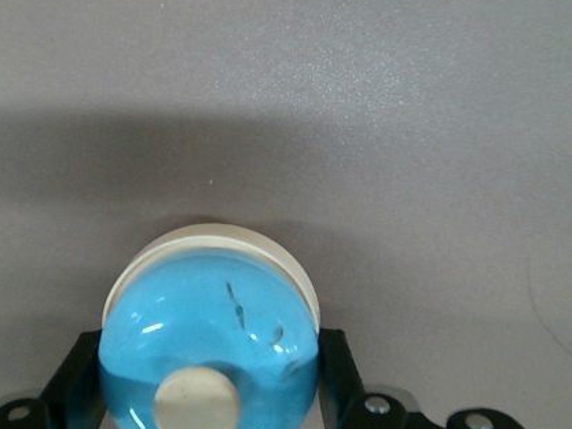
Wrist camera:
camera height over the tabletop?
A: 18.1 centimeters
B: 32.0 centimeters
A

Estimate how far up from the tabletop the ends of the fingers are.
2.3 centimeters

